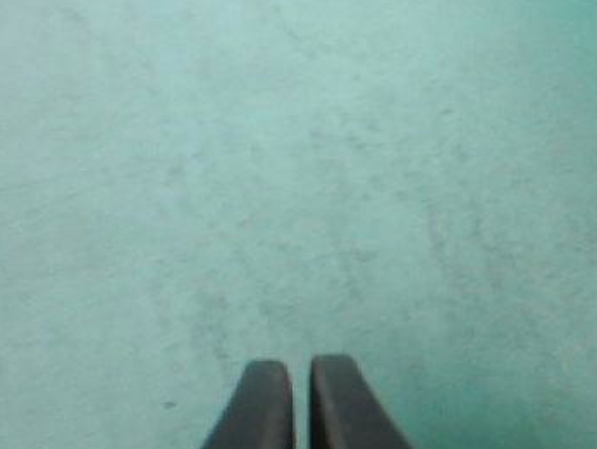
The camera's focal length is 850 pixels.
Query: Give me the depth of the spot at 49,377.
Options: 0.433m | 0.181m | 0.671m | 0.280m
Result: 0.280m
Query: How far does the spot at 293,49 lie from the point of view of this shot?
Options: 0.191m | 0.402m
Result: 0.402m
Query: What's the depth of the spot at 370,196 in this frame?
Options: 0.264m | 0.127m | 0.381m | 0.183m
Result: 0.381m
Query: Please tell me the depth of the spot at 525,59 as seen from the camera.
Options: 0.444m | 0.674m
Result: 0.444m
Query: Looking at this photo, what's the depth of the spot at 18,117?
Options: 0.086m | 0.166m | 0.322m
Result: 0.322m
